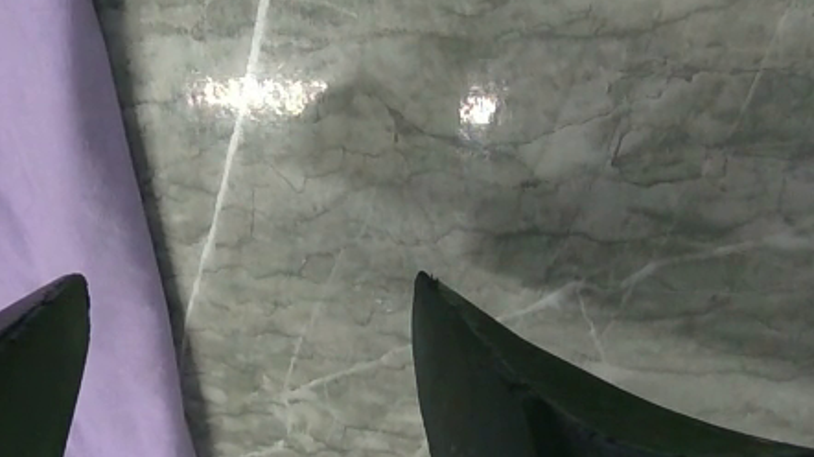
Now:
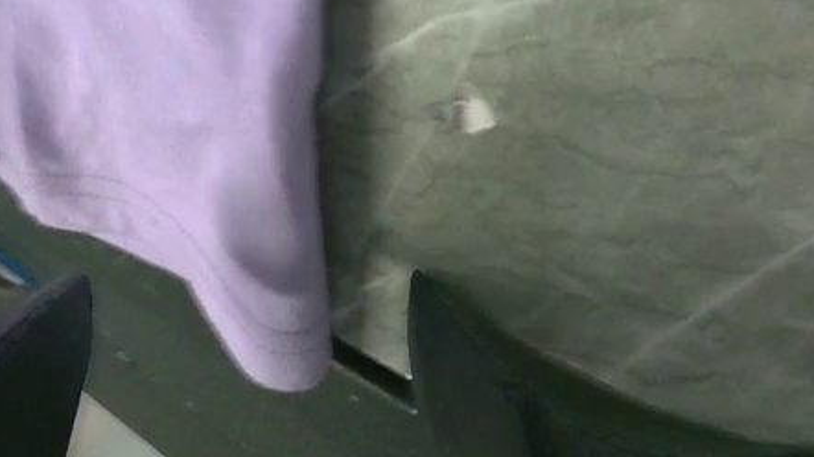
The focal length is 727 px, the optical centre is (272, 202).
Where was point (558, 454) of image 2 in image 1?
on the gripper
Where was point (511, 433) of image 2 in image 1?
on the gripper
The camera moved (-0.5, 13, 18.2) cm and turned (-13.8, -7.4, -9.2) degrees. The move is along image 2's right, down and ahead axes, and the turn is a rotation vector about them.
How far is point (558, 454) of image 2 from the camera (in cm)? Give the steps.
Match in image 1: it moves with the camera, so can't triangulate
Estimated depth ≈ 6.7 cm
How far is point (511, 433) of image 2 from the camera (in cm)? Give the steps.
Match in image 1: it moves with the camera, so can't triangulate
Estimated depth ≈ 8.1 cm
